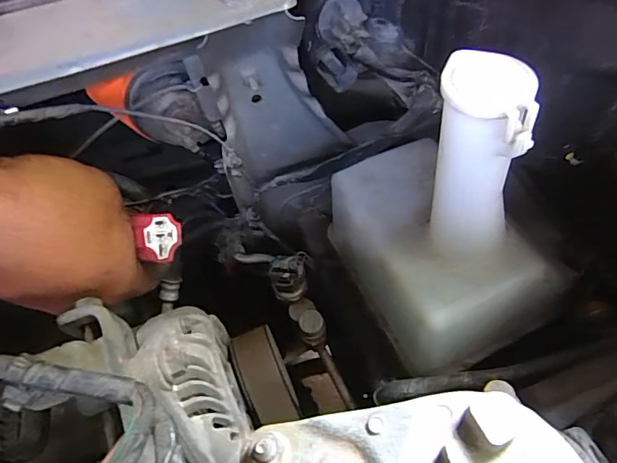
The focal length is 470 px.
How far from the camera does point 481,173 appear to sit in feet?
0.78

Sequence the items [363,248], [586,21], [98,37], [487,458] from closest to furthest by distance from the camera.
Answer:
1. [487,458]
2. [586,21]
3. [98,37]
4. [363,248]

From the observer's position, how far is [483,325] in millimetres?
289

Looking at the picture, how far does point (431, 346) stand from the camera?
287mm

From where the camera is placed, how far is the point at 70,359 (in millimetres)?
201

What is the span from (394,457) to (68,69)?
0.22 meters

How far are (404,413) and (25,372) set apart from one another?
149 mm

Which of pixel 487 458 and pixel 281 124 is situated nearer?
pixel 487 458

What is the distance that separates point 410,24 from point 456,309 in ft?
0.67

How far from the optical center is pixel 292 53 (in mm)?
315

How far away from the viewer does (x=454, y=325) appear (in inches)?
10.85

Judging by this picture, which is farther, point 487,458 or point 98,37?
point 98,37

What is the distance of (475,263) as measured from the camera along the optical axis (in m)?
0.28

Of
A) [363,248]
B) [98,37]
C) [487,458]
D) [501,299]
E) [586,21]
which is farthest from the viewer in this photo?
[363,248]

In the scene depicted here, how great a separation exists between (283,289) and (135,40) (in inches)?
7.95

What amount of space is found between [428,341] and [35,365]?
202 millimetres

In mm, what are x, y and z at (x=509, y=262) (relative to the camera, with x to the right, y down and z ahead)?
(128, 19, 279)

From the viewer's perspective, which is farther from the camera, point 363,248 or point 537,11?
point 363,248

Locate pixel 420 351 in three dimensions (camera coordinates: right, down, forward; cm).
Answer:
(7.7, 8.0, 30.4)

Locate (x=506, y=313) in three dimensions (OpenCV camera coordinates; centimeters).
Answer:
(13.1, 5.4, 29.0)

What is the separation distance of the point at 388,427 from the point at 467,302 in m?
0.10

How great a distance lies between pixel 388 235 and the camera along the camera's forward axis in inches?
12.38

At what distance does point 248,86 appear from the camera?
0.35 m
